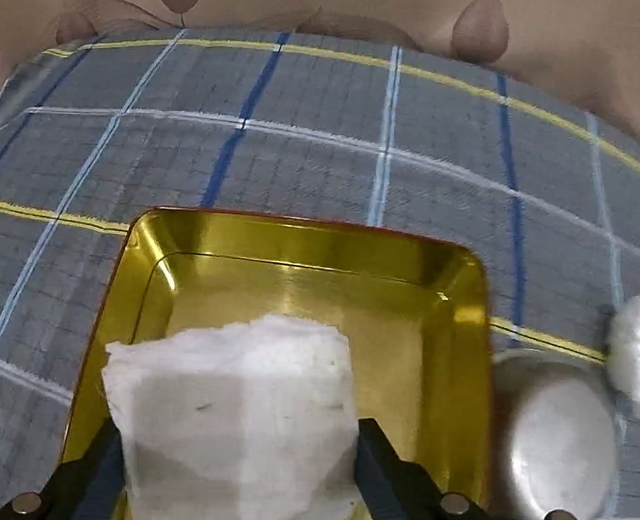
range delta the surface at [262, 157] minus the surface at [107, 306]: 107 mm
camera depth of the surface at [249, 451]: 98 mm
the surface at [141, 46] camera distance: 336 mm
farther from lens, the surface at [389, 5] or the surface at [511, 345]: the surface at [389, 5]
